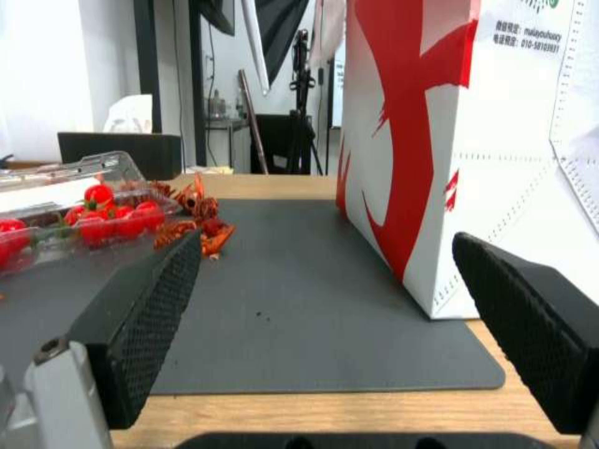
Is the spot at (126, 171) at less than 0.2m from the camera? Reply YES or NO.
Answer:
NO.
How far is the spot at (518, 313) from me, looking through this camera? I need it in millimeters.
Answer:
Roughly 88mm.
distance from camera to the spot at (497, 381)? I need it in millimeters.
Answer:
Roughly 183mm.
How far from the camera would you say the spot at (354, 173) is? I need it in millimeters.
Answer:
Roughly 385mm.
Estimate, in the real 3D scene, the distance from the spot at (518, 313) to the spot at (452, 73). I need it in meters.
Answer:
Roughly 0.156m.
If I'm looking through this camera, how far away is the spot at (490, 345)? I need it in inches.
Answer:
Roughly 8.3in.
